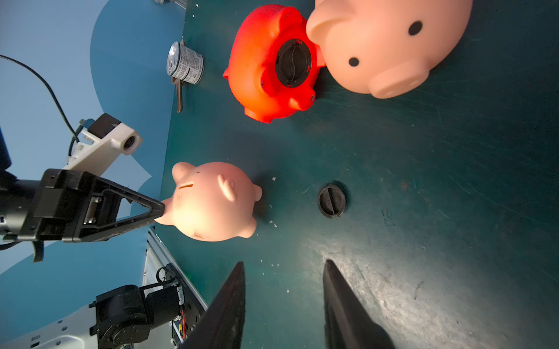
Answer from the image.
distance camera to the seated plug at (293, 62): 21.4cm
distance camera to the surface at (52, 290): 54.5cm
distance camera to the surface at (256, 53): 19.8cm
